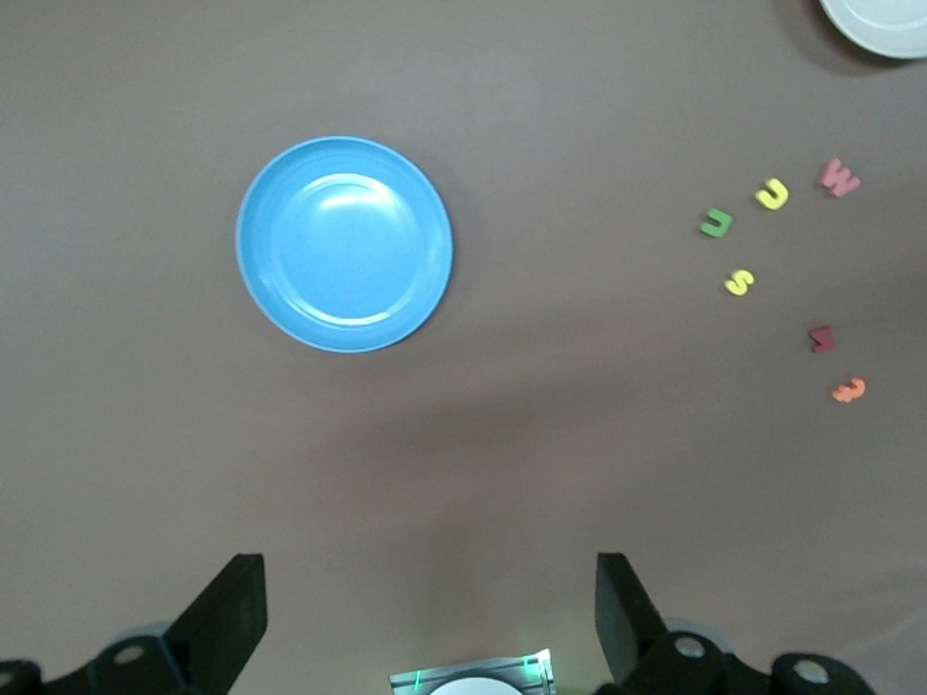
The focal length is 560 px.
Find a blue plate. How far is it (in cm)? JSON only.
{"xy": [345, 245], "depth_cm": 53.5}
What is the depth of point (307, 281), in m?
0.542
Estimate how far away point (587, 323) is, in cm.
56.5
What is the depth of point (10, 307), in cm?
54.9
